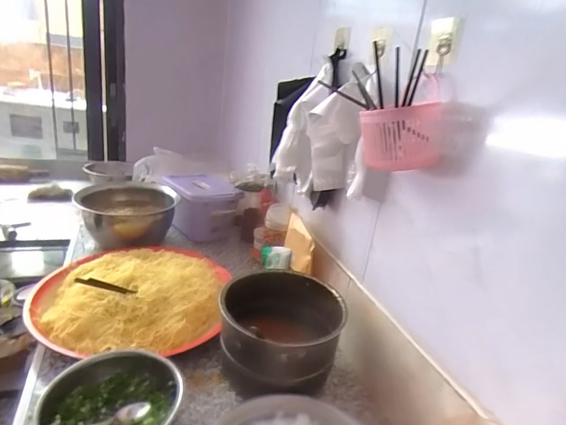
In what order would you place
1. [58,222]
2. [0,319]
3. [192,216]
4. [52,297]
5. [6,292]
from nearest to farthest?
[52,297] < [192,216] < [58,222] < [0,319] < [6,292]

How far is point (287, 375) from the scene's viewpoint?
24.80 inches

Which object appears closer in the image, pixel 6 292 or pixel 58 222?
pixel 58 222

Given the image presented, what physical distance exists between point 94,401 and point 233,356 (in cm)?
23.1

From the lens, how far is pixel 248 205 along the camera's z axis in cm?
131.9

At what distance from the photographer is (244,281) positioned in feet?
2.93

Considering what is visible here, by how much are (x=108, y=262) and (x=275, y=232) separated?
42.6 cm

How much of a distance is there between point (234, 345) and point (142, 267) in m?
0.35

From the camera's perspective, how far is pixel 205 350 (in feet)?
2.61

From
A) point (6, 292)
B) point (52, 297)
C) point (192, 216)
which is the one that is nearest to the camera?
point (52, 297)

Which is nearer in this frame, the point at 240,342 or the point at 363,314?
the point at 240,342

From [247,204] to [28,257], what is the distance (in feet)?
5.90

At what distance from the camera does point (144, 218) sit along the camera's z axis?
111.8 cm

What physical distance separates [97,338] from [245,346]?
0.30 metres

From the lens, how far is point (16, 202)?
156.4 cm

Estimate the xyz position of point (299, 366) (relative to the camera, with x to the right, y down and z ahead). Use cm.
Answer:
(2.7, 25.0, 62.8)

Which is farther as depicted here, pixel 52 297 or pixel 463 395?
pixel 52 297

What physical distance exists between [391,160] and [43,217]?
147.4cm

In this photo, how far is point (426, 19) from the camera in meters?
0.65

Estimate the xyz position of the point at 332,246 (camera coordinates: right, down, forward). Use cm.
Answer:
(11.6, 8.1, 90.8)

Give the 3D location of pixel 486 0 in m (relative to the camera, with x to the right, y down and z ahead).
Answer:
(0.393, -0.408, 0.744)

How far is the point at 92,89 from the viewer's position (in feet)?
6.87

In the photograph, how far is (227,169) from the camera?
5.042ft
